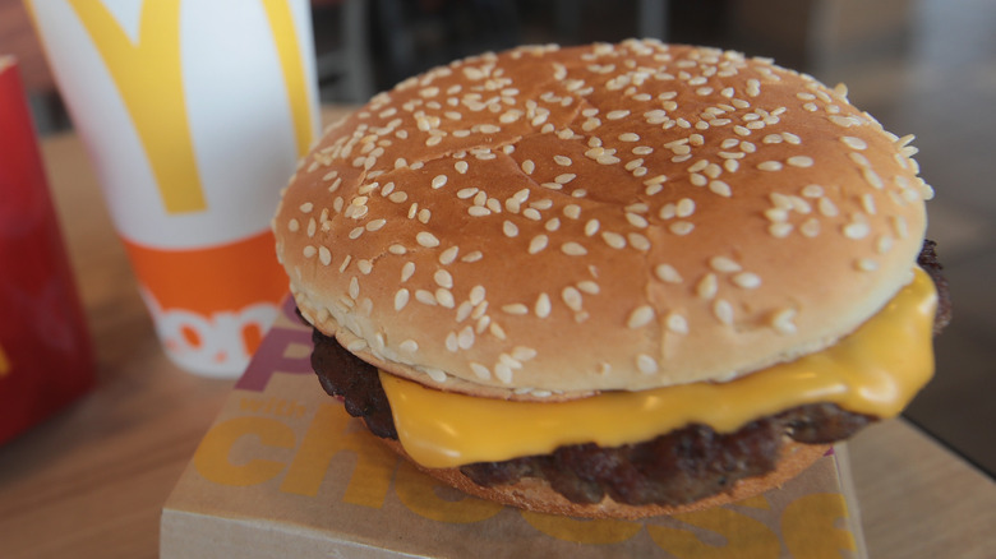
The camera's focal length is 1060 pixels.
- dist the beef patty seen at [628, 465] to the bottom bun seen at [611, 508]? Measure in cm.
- 1.5 cm
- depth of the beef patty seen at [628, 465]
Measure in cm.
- 16.1 cm
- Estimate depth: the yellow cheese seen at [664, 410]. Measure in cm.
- 15.8 cm
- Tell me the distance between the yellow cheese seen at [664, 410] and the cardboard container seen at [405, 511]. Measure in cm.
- 5.1 cm
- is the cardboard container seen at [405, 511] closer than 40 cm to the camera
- yes
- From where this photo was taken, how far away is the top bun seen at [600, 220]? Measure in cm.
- 15.9 cm
